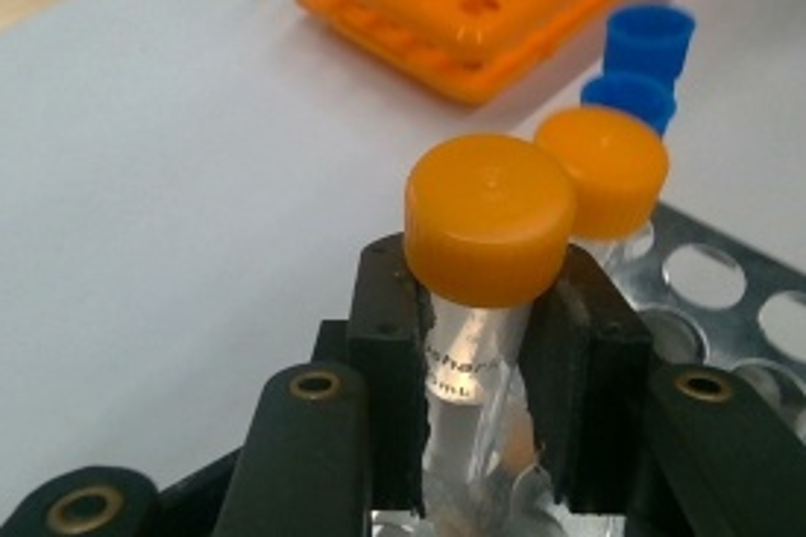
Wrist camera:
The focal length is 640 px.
In the camera image, the blue cap near column 625, row 92 is present on which side of the orange screw cap near column 487, row 192: right or left?
A: right
B: left
A
Which way, left or right, should the view swing so the shot moves off the orange screw cap near column 487, row 192 and onto the blue cap near column 625, row 92?
A: left
B: right
B
Reading the image line by line, starting at the top like a page of text, which of the orange screw cap near column 487, row 192 or the blue cap near column 625, row 92 comes earlier?
A: the orange screw cap
B: the blue cap
B
